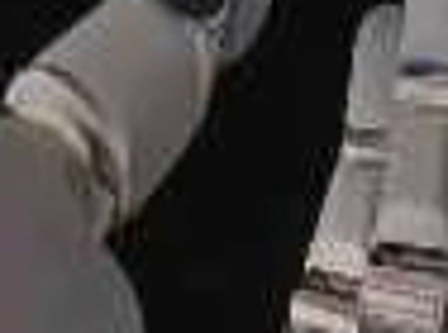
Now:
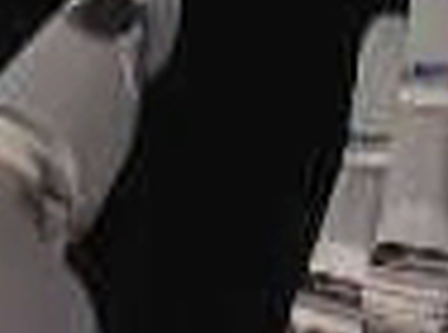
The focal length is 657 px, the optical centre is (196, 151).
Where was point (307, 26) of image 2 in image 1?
out of view
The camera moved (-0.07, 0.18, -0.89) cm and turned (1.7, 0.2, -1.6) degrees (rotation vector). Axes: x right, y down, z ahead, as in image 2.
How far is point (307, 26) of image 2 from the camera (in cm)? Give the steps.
Match in image 1: out of view, so can't triangulate
Estimated depth ≈ 44.7 cm
